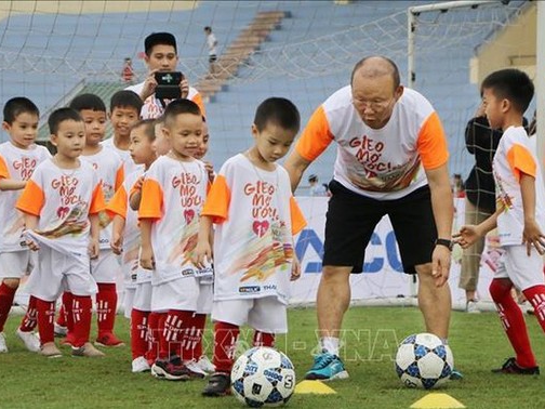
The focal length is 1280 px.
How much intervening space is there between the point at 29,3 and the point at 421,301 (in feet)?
45.4

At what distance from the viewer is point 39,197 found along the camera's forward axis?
28.0ft

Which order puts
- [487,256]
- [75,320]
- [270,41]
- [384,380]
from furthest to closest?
[270,41] > [487,256] > [75,320] > [384,380]

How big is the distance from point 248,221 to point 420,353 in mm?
1121

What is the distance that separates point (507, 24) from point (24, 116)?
28.2 feet

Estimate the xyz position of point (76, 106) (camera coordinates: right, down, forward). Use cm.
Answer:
(-142, -71, 926)

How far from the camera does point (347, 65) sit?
17.7 meters

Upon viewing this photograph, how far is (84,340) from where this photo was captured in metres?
8.71

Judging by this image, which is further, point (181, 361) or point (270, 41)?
point (270, 41)

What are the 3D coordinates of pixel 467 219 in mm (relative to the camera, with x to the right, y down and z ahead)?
(1724, 129, 11290)

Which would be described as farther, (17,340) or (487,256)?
(487,256)

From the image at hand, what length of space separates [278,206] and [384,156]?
0.75 m

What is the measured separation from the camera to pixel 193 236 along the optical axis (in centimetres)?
725

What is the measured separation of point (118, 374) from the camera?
25.0 ft

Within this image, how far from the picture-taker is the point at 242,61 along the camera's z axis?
1817 centimetres

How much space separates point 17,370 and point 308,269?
5.26 metres

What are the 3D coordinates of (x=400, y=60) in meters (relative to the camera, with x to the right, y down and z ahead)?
(1.76, -1.98, 17.57)

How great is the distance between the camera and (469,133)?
1056 centimetres

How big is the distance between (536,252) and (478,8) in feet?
20.5

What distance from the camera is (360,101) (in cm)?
651

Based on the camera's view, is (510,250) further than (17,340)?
No

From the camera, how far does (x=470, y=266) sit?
11813mm

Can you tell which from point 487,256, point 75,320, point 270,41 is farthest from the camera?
point 270,41
